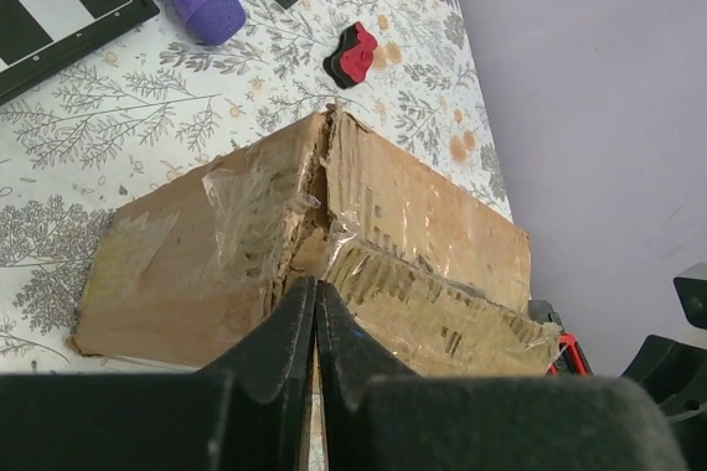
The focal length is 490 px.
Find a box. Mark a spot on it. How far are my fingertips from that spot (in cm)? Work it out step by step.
Where the fingertips would meet: pixel (315, 291), depth ≈ 14.9 cm
Box: pixel (323, 200), depth ≈ 17.2 cm
Forward = object depth - fingertip depth = 17.2 - 14.9 = 2.3 cm
Right of the fingertips ≈ 0.2 cm
Down from the fingertips ≈ -2.9 cm
Total distance = √(forward² + right² + down²) = √(2.3² + 0.2² + (-2.9)²) = 3.7 cm
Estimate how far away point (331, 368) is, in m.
0.08
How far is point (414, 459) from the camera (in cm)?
3.0
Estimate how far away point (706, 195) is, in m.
0.61
